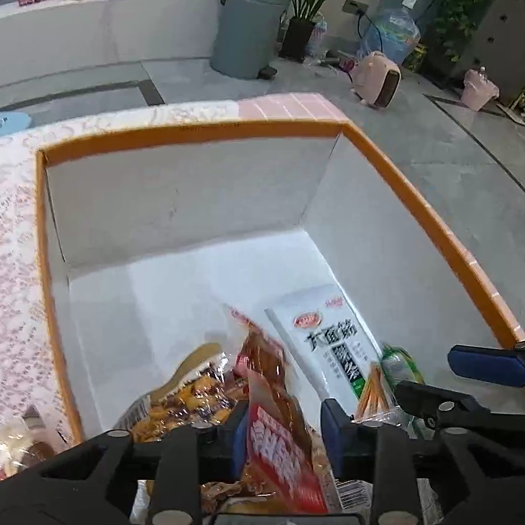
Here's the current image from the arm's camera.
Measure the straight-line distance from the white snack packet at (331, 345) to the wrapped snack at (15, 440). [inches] ~8.4in
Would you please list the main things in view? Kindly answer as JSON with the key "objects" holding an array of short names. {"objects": ["large box with white interior", "packaged snacks", "black gripper jaws", "patterned table covering", "grey bin", "dark plant pot", "large clear blue water bottle", "pink and black item on the floor", "small pink bin", "grey tiled floor"]}
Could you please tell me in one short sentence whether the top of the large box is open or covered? The top of the large box is open.
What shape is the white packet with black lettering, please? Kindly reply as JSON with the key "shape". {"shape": "rectangular"}
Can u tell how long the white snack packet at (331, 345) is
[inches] ~3.4in
